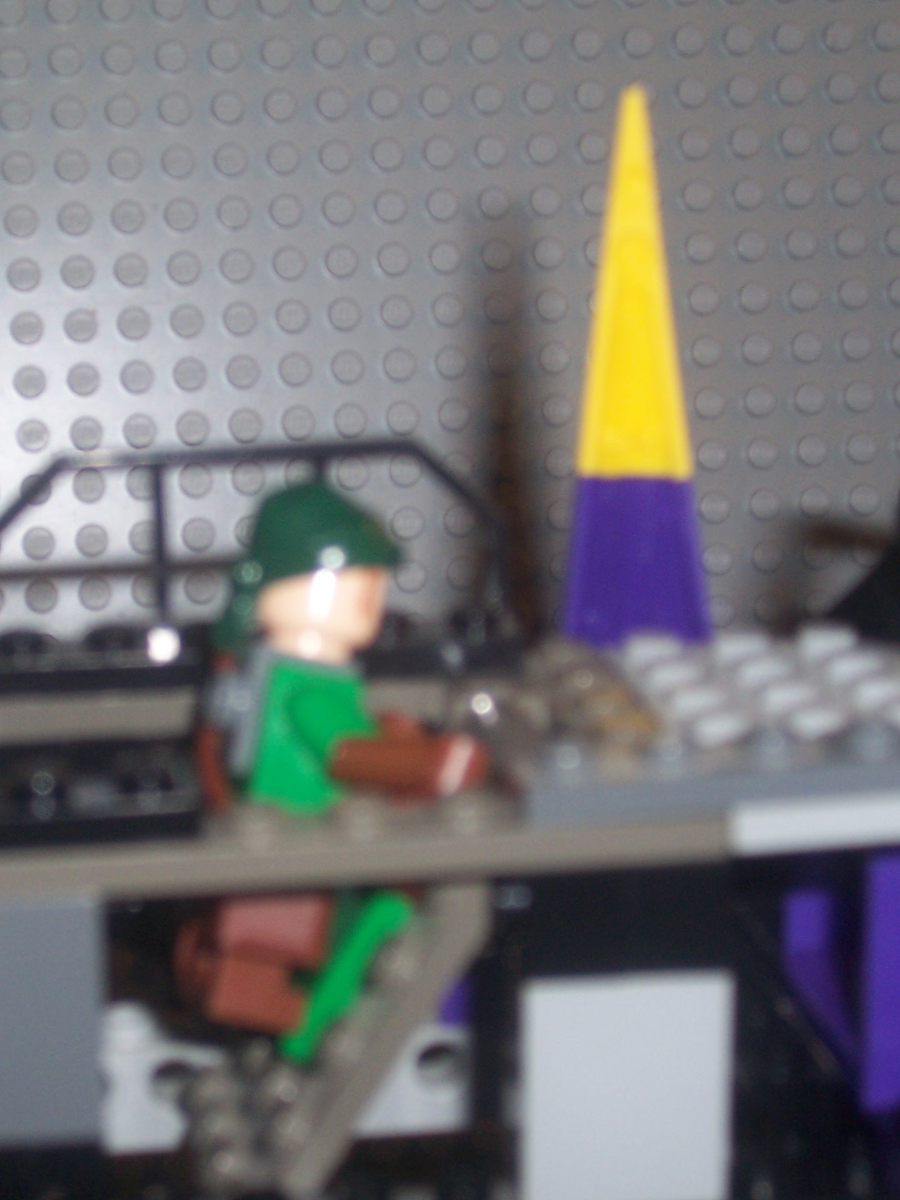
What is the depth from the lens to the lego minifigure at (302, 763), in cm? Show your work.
Opposite edges: (381, 524), (287, 1060)
True span across the view ≈ 4.4 cm
Span in pixels = sqrt((381 - 287)^2 + (1060 - 524)^2) = 544 px
Focal length ≈ 3050 px
Distance from the camera = focal length * true span / span in pixels = 3050 * 4.4 / 544 = 24.7 cm
